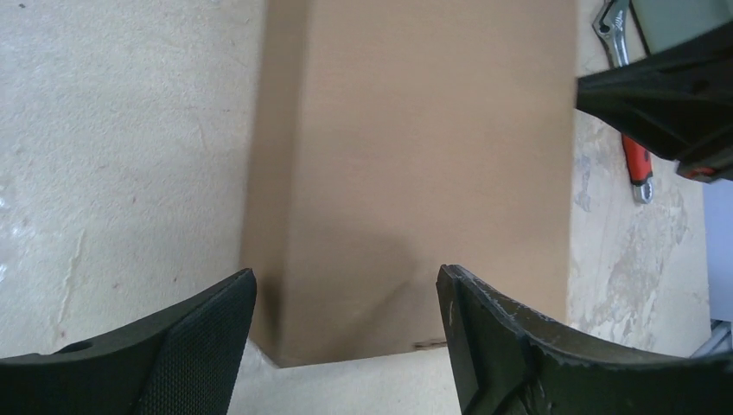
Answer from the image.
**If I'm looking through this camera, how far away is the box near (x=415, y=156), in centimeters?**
16.6 cm.

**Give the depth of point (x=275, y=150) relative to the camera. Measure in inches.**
6.2 in.

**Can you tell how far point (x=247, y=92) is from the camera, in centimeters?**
18.4 cm.

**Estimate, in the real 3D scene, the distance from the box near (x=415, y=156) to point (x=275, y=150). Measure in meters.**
0.061 m.

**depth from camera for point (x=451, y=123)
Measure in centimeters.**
17.8 cm.

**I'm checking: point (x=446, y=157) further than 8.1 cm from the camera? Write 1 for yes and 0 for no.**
1

